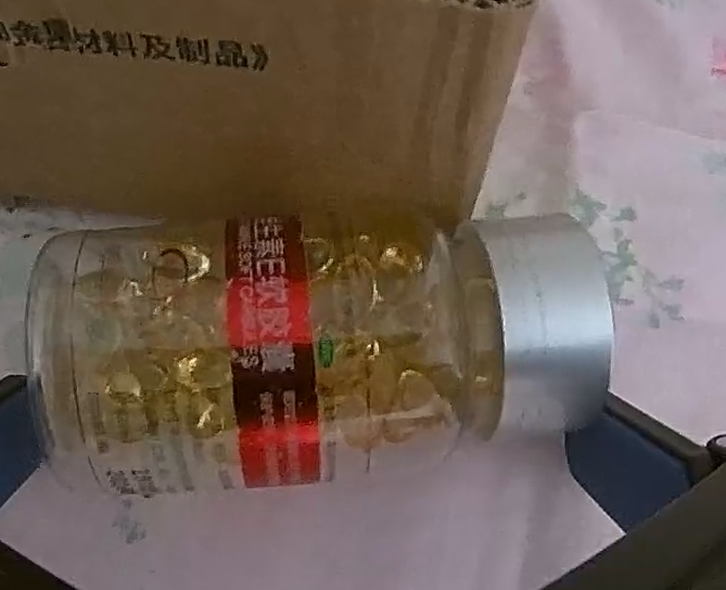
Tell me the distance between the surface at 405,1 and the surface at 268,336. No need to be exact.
Approximately 5 centimeters

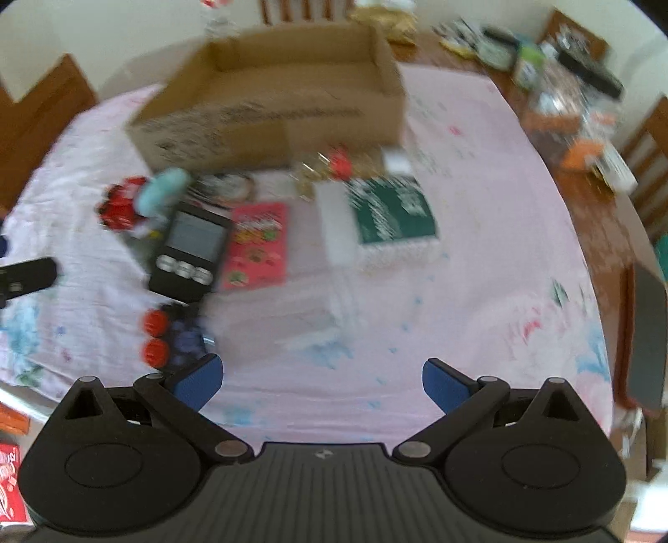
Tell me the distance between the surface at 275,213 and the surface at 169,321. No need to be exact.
Approximately 12 centimeters

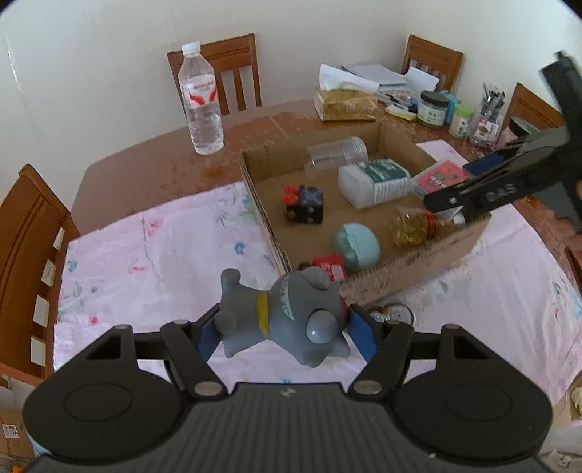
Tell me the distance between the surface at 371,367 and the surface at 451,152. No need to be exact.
Approximately 56 centimeters

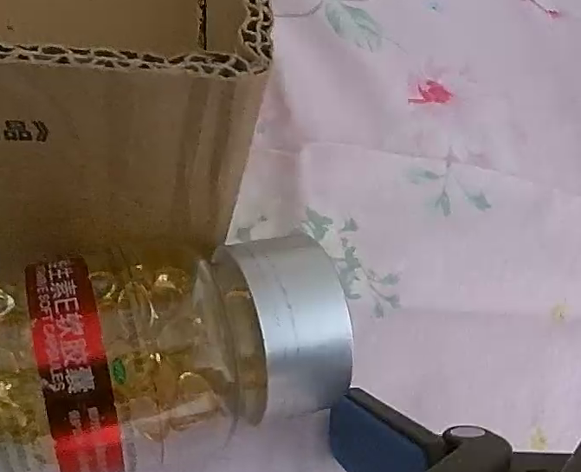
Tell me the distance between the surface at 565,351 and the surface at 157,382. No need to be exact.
Approximately 13 centimeters

